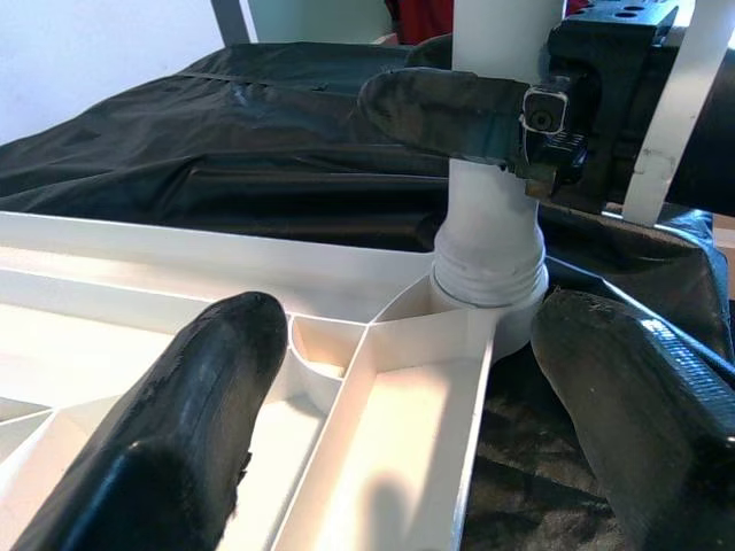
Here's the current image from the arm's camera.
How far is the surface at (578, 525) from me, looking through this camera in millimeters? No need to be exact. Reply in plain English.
I'd say 159 mm.
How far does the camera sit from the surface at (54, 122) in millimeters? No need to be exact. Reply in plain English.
Looks like 532 mm.
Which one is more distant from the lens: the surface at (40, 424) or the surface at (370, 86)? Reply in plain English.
the surface at (40, 424)
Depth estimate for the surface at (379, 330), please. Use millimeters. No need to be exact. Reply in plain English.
The depth is 204 mm.
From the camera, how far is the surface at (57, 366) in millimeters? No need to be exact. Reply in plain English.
Approximately 235 mm.
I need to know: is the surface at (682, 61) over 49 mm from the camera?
Yes.
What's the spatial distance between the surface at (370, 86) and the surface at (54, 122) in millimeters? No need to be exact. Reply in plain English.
Around 538 mm.
